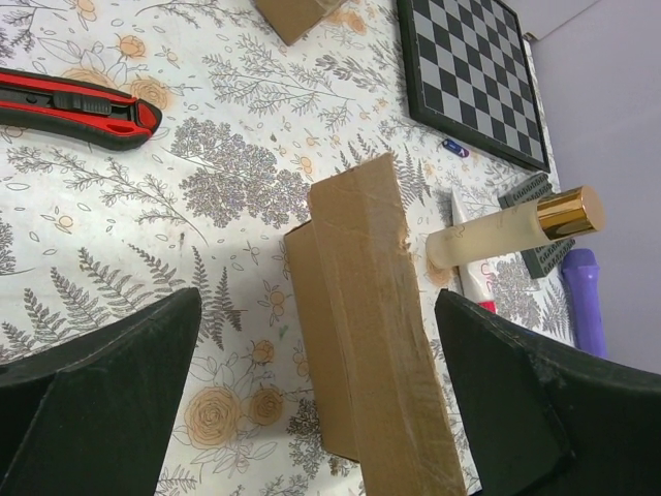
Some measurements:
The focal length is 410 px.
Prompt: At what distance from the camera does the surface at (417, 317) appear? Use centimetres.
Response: Approximately 18.0 cm.

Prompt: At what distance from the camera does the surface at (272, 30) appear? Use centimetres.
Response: Approximately 39.0 cm.

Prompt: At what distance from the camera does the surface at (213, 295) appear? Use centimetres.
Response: Approximately 29.7 cm.

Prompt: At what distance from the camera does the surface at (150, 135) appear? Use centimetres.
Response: Approximately 28.3 cm.

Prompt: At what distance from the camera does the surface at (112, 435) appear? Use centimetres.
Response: Approximately 8.8 cm.

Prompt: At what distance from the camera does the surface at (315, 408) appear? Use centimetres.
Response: Approximately 32.5 cm.

